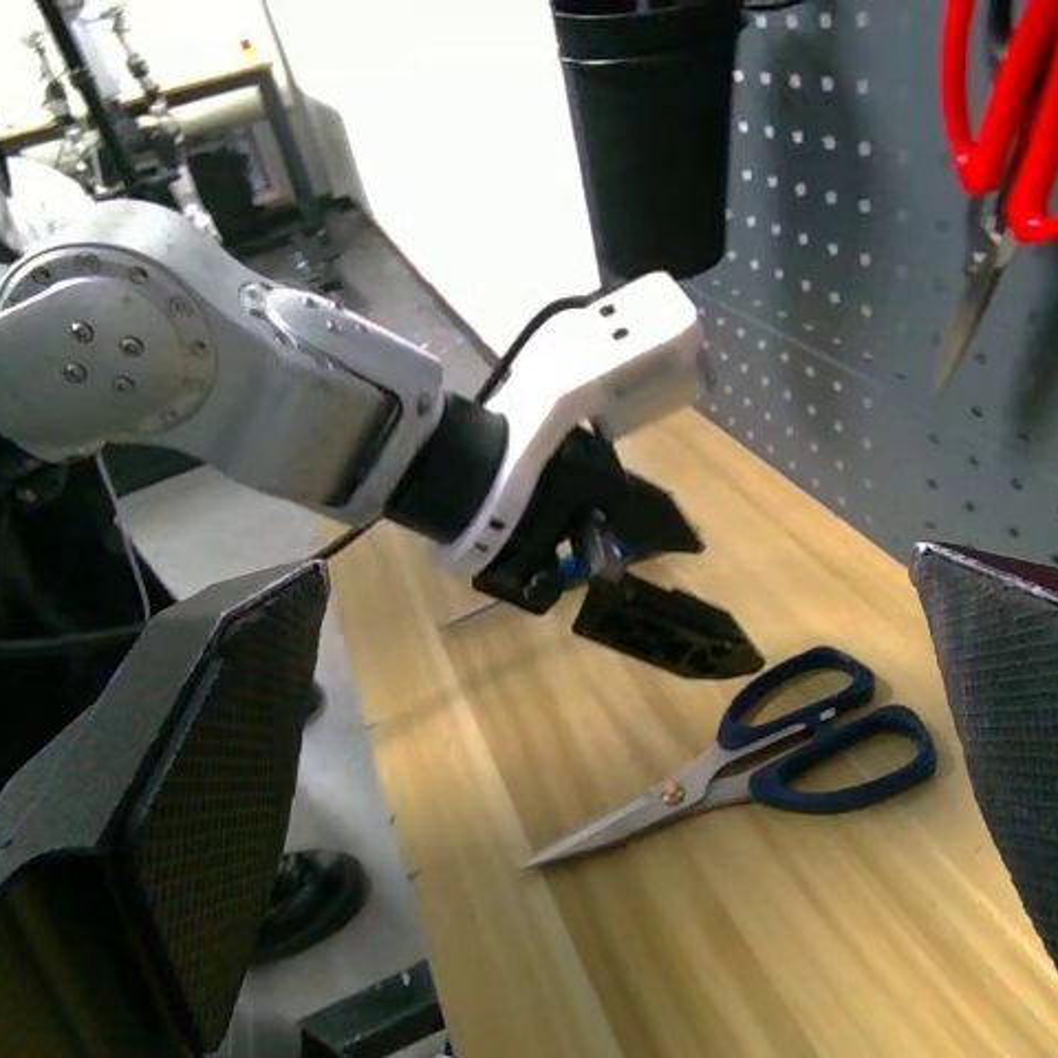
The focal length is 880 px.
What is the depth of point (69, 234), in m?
0.22
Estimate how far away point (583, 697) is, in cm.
42.7
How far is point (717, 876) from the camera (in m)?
0.33
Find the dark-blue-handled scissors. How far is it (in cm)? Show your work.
Position in the image: (816, 737)
Edges: (558, 840), (896, 705)
Apparent span = sqrt((896 - 558)**2 + (840 - 705)**2) = 364 px
Actual span ~ 15.4 cm
Depth = focal length * actual span / apparent span = 880 * 15.4 / 364 = 37.2 cm
